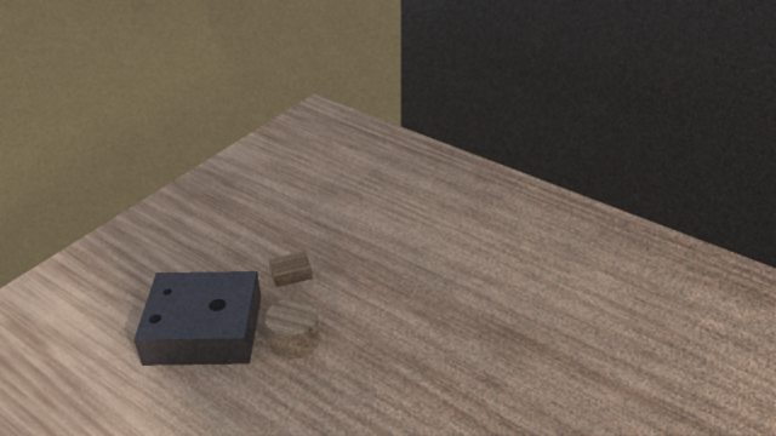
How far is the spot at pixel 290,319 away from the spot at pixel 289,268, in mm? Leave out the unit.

73

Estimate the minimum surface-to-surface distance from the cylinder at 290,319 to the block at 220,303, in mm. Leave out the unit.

12

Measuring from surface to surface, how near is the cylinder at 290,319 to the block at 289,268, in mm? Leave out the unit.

42

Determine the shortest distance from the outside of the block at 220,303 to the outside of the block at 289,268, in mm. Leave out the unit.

15

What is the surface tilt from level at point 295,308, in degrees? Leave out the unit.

0

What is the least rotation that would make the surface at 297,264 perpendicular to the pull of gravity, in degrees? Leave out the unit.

1

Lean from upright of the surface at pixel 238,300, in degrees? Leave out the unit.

90

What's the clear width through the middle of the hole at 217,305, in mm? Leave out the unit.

13

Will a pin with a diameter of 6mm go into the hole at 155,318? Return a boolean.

True

